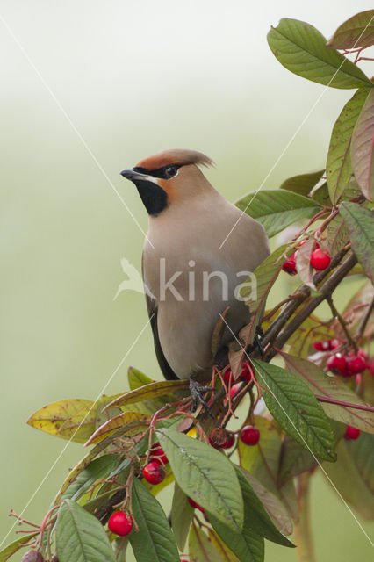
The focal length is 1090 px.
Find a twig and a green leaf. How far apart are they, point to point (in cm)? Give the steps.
Twig: pixel (312, 305), depth ~ 56.5 cm
Green leaf: pixel (342, 146), depth ~ 55.6 cm
Difference in the image plane ~ 8.3 cm
Depth difference = 56.5 - 55.6 = 0.9 cm
Straight-line distance = sqrt(difference in the image plane**2 + depth difference**2) = sqrt(8.3**2 + 0.9**2) = 8.3 cm
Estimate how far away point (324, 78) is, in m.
0.548
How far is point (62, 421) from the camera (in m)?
0.599
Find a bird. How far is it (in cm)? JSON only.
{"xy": [192, 261], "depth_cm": 68.2}
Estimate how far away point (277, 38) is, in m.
0.551
